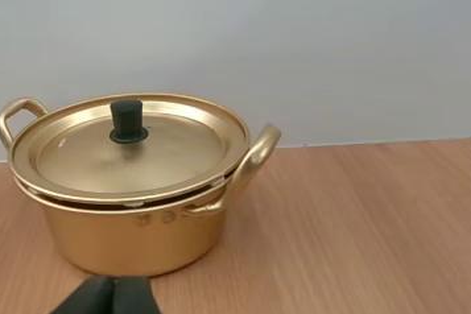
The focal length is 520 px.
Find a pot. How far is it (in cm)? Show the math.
Location: (135, 176)
Opposite edges: (17, 184), (244, 184)
Size in the image = 244 - 17 = 227 px
Actual size ≈ 14.3 cm
Distance = focal length · actual size / size in the image = 520 · 14.3 / 227 = 32.8 cm
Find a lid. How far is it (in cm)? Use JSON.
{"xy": [127, 149], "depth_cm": 35.2}
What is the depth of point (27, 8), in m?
0.434
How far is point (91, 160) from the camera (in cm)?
34.3
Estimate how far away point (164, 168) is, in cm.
32.7
